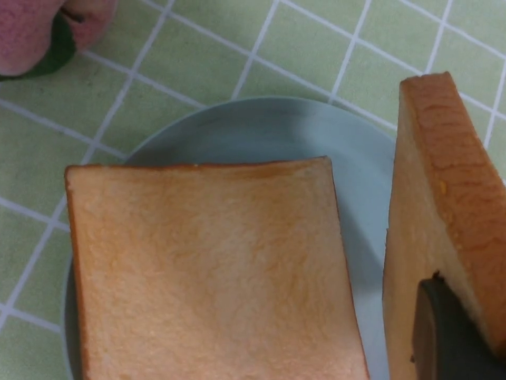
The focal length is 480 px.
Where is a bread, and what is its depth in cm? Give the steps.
Location: (214, 291)
Edge pixels: (75, 278), (346, 268)
Size in the image = sqrt((346 - 75)^2 + (278 - 268)^2) = 271 px
Actual size ≈ 10.6 cm
Depth = focal length * actual size / size in the image = 480 * 10.6 / 271 = 18.8 cm
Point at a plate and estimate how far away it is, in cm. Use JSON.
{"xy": [261, 130], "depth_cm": 24.0}
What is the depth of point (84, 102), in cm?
23.0
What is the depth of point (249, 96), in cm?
25.3
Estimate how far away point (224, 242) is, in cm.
18.7
